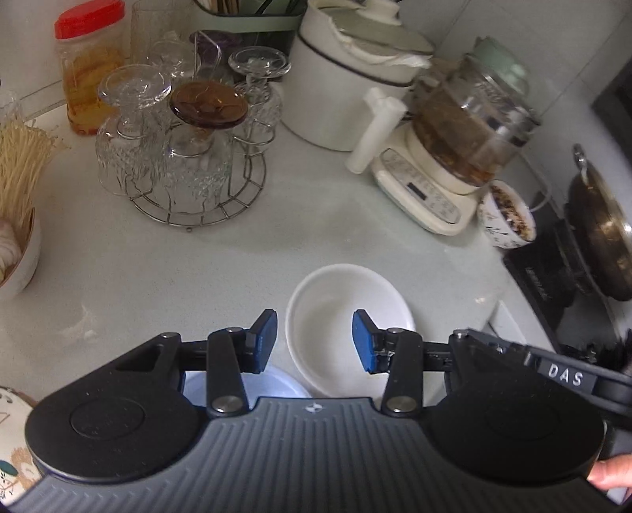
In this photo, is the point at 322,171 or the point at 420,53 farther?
the point at 322,171

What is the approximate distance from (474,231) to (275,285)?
0.340 meters

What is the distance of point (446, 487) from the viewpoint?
3.5cm

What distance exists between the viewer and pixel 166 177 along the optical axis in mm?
212

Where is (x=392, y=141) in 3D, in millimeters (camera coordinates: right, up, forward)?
(112, 159, 406)

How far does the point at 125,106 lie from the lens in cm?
17.4

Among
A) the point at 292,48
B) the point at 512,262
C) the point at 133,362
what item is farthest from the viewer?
the point at 512,262

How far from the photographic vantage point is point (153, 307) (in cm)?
22.8

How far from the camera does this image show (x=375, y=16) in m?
0.269

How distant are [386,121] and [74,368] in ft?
1.271

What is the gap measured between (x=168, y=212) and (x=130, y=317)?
0.362 ft

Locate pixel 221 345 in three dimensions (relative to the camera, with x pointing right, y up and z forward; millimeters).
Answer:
(-30, -31, 89)

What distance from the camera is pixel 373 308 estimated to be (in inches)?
11.16

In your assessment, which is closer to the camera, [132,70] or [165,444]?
[165,444]

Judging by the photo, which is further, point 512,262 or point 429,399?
point 512,262

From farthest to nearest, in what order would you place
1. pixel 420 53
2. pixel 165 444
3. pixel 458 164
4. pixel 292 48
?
pixel 458 164 → pixel 292 48 → pixel 420 53 → pixel 165 444

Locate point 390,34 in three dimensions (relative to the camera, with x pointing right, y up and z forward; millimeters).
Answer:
(86, 245, 265)

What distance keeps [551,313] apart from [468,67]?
0.440 metres

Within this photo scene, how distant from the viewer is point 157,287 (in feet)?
0.779

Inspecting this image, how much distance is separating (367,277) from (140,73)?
26.5 centimetres

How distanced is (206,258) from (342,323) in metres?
0.145

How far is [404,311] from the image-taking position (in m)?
0.262

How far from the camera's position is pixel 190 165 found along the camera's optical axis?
0.695ft
